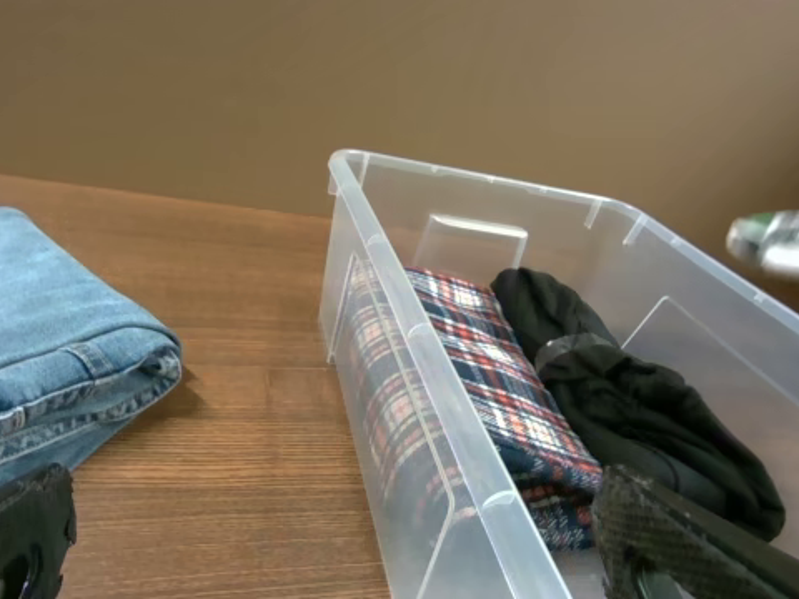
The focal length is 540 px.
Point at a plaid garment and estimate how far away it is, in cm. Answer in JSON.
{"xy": [556, 473], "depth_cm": 28.2}
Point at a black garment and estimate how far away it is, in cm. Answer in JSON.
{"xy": [641, 418], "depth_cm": 31.0}
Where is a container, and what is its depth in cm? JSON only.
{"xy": [453, 222], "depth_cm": 44.3}
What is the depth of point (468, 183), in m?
0.430
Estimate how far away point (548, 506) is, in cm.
28.9
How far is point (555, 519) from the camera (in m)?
0.288
